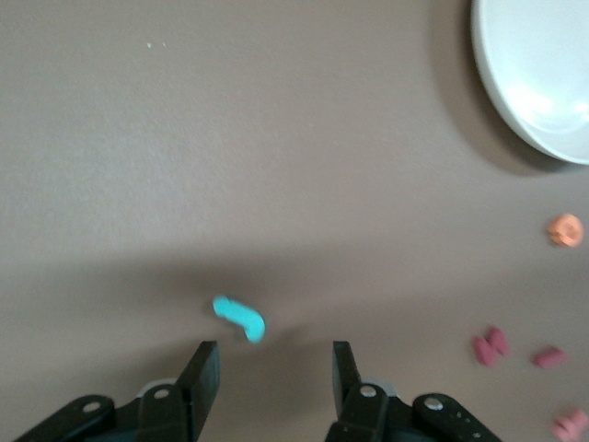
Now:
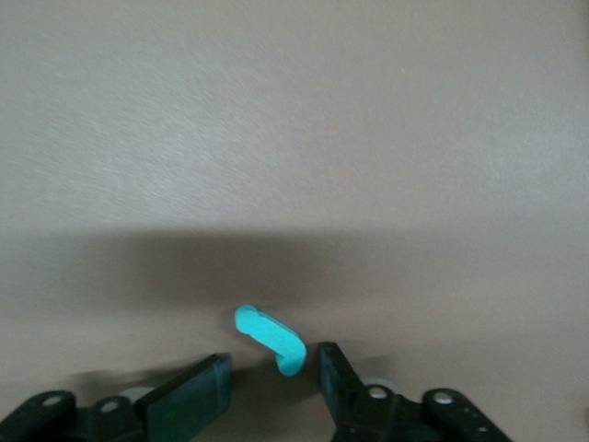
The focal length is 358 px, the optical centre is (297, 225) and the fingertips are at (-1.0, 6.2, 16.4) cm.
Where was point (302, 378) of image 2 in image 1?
[264, 343]
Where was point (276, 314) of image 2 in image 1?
[242, 300]
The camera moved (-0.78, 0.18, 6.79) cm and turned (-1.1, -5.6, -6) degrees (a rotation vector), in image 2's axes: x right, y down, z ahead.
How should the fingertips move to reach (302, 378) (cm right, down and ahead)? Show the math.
Same point in image 1: (264, 343)
Lens distortion: small
Without the rotation = (264, 343) rotated by (1.1, 5.6, 6) degrees = (287, 333)
Shift in y = 333 - 378 = -45 px
Pixels from centre = 333 - 225 = 108 px
Depth = (focal length * move down - pixels from centre * move ahead) / shift = (358 * 0.18 - 108 * 6.79) / (-45) = (64.44 - 733.32) / (-45) = -668.88 / (-45) = 14.9 cm
Right of the camera = (x - centre x) * depth / focal length = (302 - 297) * 14.9 / 358 = 0.2 cm
Down from the camera = (y - centre y) * depth / focal length = (378 - 225) * 14.9 / 358 = 6.4 cm
Offset = (right, down, depth) - fingertips = (0.2, 6.4, 14.9) - (-1.0, 6.2, 16.4) = (1.2, 0.2, -1.5) cm
Is that point where the fingertips would close? yes
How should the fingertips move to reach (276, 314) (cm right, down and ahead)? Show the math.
Same point in image 1: (242, 300)
Lens distortion: small
Without the rotation = (242, 300) rotated by (1.1, 5.6, 6) degrees = (270, 288)
Shift in y = 288 - 314 = -26 px
Pixels from centre = 288 - 225 = 63 px
Depth = (focal length * move down - pixels from centre * move ahead) / shift = (358 * 0.18 - 63 * 6.79) / (-26) = (64.44 - 427.77) / (-26) = -363.33 / (-26) = 14.0 cm
Right of the camera = (x - centre x) * depth / focal length = (276 - 297) * 14.0 / 358 = -0.8 cm
Down from the camera = (y - centre y) * depth / focal length = (314 - 225) * 14.0 / 358 = 3.5 cm
Offset = (right, down, depth) - fingertips = (-0.8, 3.5, 14.0) - (-1.0, 6.2, 16.4) = (0.2, -2.7, -2.4) cm
Is that point where the fingertips would close? no
